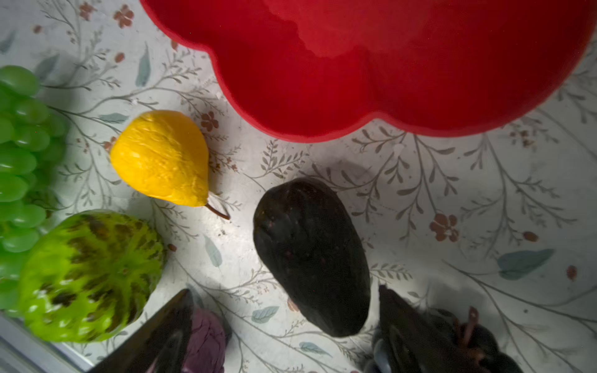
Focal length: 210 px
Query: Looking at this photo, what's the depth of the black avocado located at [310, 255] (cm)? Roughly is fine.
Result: ~10 centimetres
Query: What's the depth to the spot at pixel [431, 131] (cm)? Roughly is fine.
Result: ~9 centimetres
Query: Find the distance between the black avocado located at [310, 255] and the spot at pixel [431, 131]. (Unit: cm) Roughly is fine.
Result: ~7 centimetres
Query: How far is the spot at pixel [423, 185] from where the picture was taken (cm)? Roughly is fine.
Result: ~14 centimetres
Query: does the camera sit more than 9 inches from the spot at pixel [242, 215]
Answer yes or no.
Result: no
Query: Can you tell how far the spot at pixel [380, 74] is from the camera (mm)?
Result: ~125 millimetres
